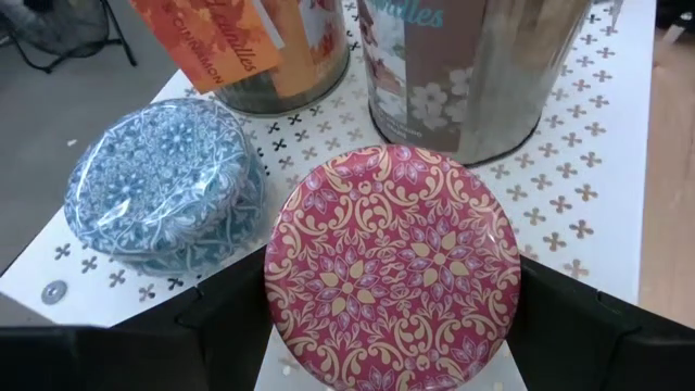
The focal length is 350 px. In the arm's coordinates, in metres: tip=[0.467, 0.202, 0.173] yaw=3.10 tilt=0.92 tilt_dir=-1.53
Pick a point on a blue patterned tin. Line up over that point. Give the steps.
Blue patterned tin: at (163, 187)
Going straight down, the gripper lands at: (383, 260)
Offset right in the image ≈ -0.066 m
Offset up in the image ≈ 0.019 m
Image right, in the arm's axes = (cos(yaw), sin(yaw)) = (cos(3.10), sin(3.10)) = (-0.999, 0.042)
Image up, in the arm's axes = (-sin(yaw), cos(yaw)) = (-0.042, -0.999)
Move = offset right × image right + offset up × image up = -0.066 × (-0.999, 0.042) + 0.019 × (-0.042, -0.999) = (0.065, -0.022) m
New position = tip + move = (0.467, 0.202) + (0.065, -0.022) = (0.532, 0.180) m
Length of the move = √(0.065² + (-0.022)²) = 0.069 m
Lined up before the move (within 0.02 m)? 0.069 ≥ 0.02, so no
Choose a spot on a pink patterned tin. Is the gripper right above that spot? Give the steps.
Pink patterned tin: at (394, 259)
Going straight down, the gripper lands at: (383, 260)
Offset right in the image ≈ 0.003 m
Offset up in the image ≈ -0.010 m
Image right, in the arm's axes = (cos(yaw), sin(yaw)) = (cos(3.10), sin(3.10)) = (-0.999, 0.042)
Image up, in the arm's axes = (-sin(yaw), cos(yaw)) = (-0.042, -0.999)
Move = offset right × image right + offset up × image up = 0.003 × (-0.999, 0.042) + (-0.010) × (-0.042, -0.999) = (-0.003, 0.010) m
New position = tip + move = (0.467, 0.202) + (-0.003, 0.010) = (0.464, 0.212) m
Length of the move = √((-0.003)² + 0.010²) = 0.010 m
Lined up (within 0.02 m)? 0.010 < 0.02, so yes
